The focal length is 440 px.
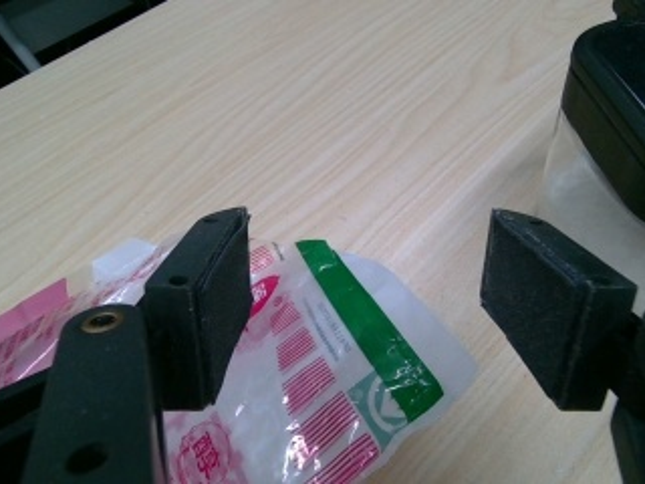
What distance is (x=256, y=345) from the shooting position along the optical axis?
141 mm

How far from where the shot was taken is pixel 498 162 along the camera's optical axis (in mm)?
225

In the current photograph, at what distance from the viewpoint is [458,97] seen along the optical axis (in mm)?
264

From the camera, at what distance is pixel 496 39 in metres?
0.29

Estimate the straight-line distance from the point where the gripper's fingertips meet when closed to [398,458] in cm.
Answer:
7.9

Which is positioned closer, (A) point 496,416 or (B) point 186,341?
(B) point 186,341

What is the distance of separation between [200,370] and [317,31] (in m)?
0.33

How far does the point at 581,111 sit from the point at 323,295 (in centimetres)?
9.6

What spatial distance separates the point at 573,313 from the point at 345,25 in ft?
1.09

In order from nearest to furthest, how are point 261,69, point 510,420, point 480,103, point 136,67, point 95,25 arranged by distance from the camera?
point 510,420 < point 480,103 < point 261,69 < point 136,67 < point 95,25

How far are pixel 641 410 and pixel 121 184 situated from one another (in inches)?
11.03

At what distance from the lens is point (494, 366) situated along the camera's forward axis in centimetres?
16.3

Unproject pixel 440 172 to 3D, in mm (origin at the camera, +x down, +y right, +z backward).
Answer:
(-37, 62, -229)

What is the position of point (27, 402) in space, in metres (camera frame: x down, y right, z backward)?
(0.024, -0.044, -0.067)

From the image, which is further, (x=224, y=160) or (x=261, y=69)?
(x=261, y=69)

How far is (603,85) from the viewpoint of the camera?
116 mm

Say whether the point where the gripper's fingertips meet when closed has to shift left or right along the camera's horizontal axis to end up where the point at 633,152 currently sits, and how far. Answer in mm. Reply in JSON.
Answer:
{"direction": "right", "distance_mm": 64}

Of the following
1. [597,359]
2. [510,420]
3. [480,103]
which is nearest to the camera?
[597,359]

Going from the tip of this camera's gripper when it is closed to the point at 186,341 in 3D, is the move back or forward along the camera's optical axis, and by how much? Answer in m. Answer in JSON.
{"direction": "back", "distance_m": 0.040}

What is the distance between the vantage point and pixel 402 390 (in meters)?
0.10

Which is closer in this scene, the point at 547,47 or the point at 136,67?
the point at 547,47

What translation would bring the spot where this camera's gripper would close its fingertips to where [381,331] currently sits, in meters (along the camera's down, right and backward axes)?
(0.017, 0.002, -0.004)

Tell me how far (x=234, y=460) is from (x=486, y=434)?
8.7 cm

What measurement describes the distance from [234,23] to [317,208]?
9.67 inches

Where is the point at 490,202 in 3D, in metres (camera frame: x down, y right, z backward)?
(-0.019, 0.082, -0.210)

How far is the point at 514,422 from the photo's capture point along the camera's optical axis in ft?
0.49

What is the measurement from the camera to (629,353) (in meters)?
0.07
